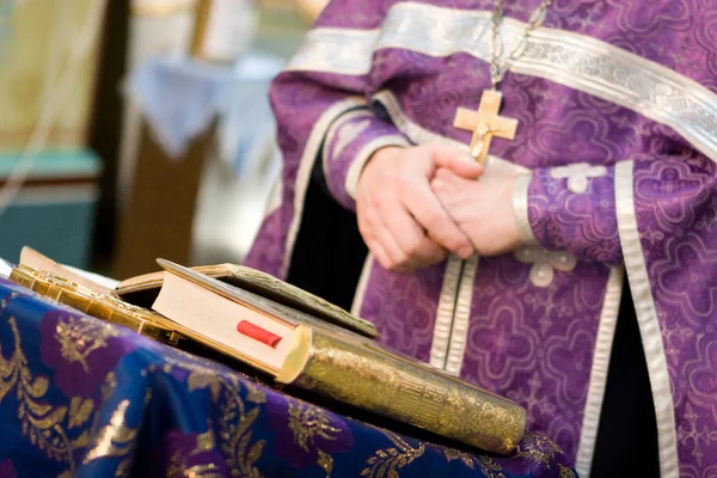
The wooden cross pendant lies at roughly 1.9 m from the camera.
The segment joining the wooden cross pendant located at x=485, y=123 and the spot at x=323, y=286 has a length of 0.4 m.
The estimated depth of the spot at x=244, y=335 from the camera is 1.5 m.
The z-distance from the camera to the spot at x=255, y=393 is 1.4 m.
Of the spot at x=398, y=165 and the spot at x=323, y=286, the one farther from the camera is the spot at x=323, y=286.
